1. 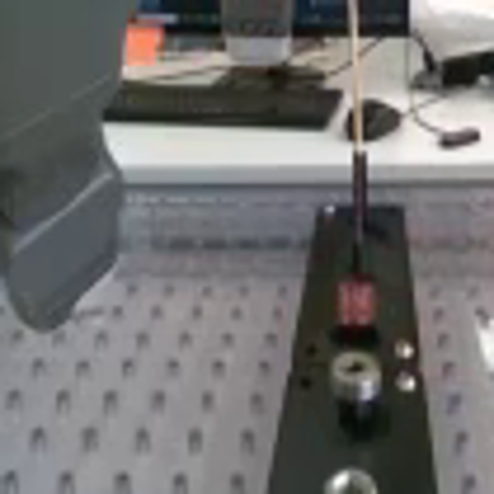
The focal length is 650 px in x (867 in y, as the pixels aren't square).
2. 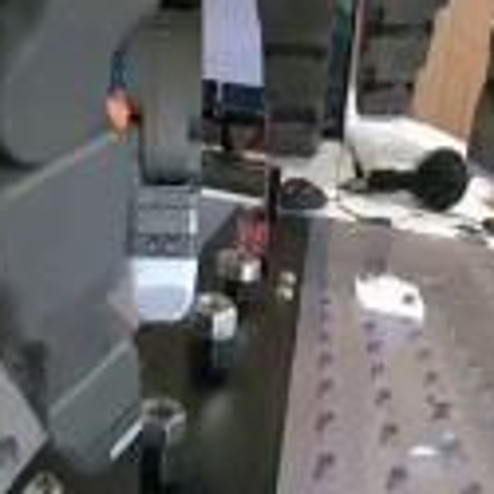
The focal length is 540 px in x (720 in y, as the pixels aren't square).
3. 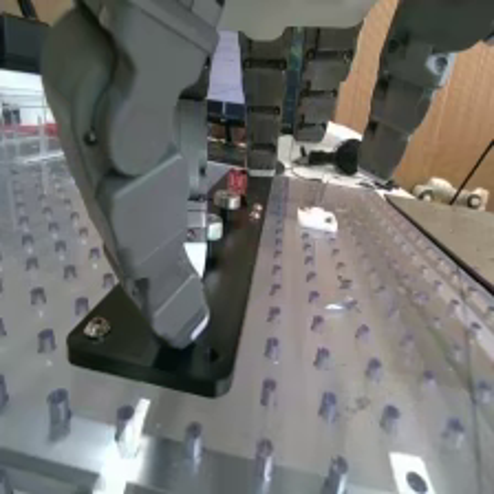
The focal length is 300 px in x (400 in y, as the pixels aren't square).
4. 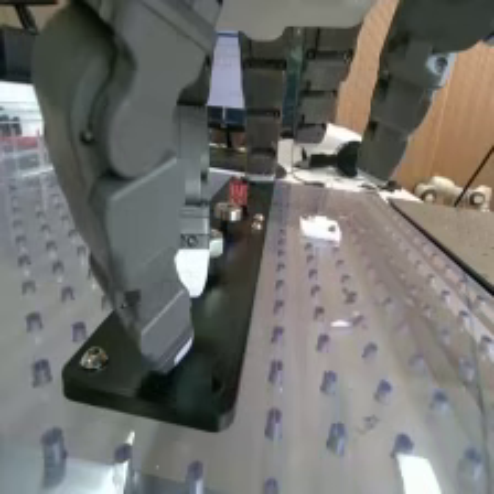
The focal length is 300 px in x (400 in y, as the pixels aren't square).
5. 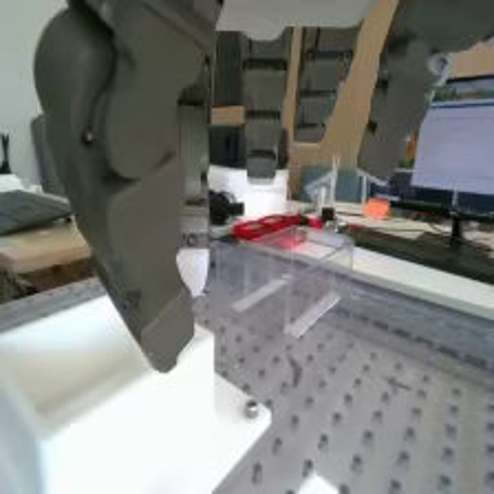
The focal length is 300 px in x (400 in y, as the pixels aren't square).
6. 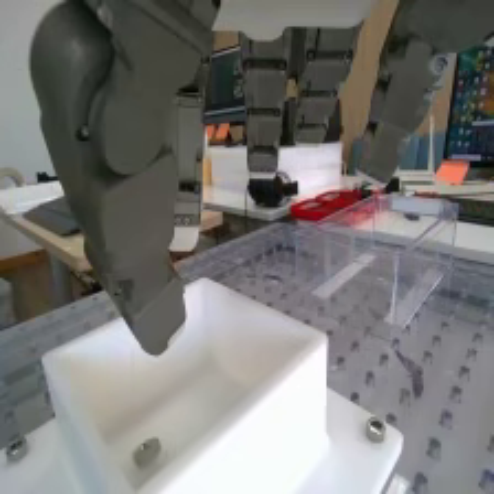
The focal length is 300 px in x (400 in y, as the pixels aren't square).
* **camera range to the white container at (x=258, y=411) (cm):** 11.8
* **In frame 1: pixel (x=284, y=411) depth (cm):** 30.7
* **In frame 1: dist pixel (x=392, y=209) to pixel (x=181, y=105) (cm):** 63.8
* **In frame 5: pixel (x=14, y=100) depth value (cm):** 235.9
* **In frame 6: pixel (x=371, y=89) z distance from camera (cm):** 263.6
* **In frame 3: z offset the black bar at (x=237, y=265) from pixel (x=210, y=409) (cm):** 8.2
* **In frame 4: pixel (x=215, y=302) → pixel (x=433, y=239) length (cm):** 29.3
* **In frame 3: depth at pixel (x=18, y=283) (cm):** 16.3
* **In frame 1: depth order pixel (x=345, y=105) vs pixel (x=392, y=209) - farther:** pixel (x=345, y=105)
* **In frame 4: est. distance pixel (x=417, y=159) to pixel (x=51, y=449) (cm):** 291.3
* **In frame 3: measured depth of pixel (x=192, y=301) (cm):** 10.4
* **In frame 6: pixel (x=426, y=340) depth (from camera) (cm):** 25.0
